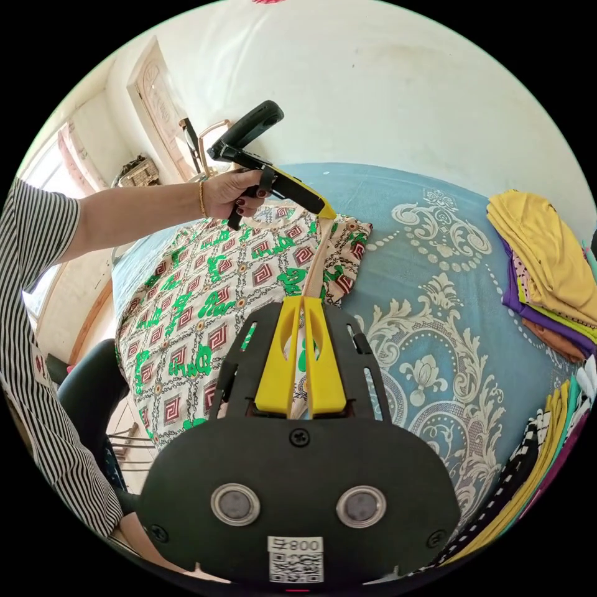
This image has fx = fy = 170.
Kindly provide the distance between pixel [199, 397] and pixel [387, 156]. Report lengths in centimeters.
91.5 cm
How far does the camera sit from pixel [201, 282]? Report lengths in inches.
14.5 in
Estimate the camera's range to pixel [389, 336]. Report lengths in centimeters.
21.2 cm
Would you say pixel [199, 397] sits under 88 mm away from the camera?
no
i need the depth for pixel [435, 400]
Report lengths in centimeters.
15.3 cm
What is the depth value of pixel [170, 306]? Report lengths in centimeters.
35.5 cm
